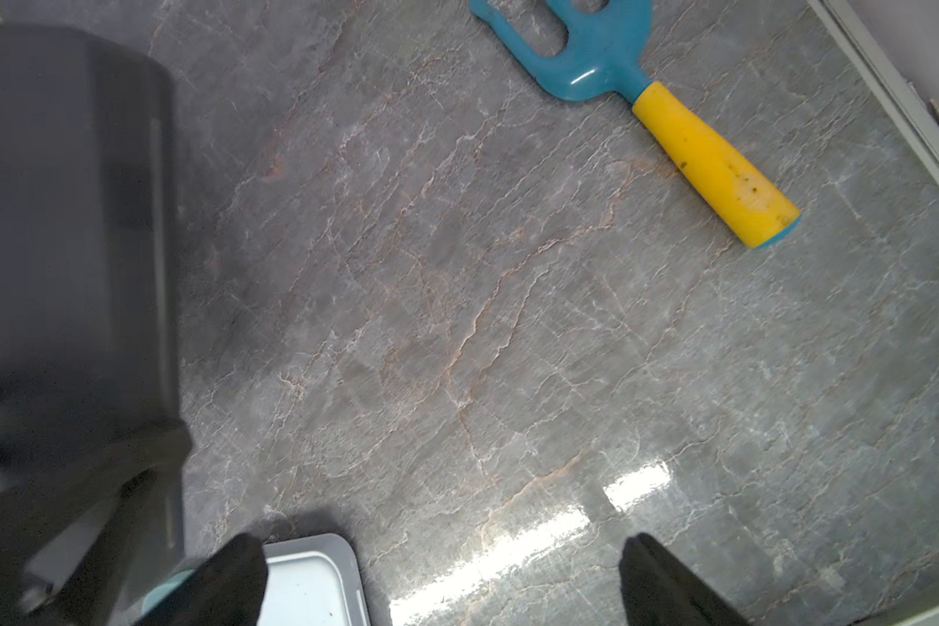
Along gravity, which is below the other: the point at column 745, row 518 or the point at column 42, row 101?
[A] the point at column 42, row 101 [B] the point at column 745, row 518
[B] the point at column 745, row 518
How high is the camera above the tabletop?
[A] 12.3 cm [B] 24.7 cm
[B] 24.7 cm
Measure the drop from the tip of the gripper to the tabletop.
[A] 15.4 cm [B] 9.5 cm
[A] 15.4 cm
